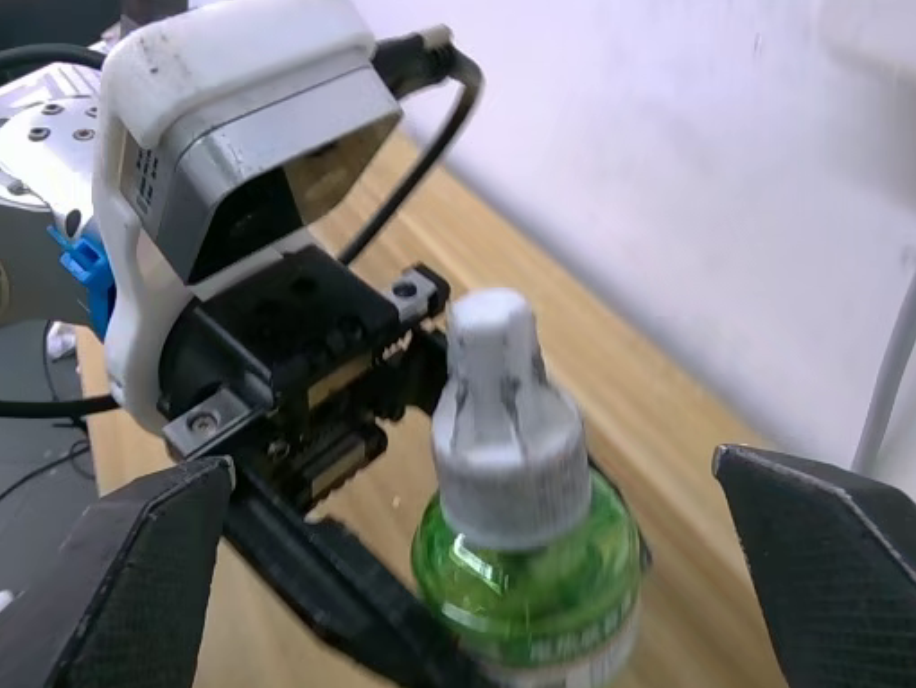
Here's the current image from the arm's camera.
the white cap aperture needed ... 2.7 centimeters
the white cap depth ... 12.6 centimeters
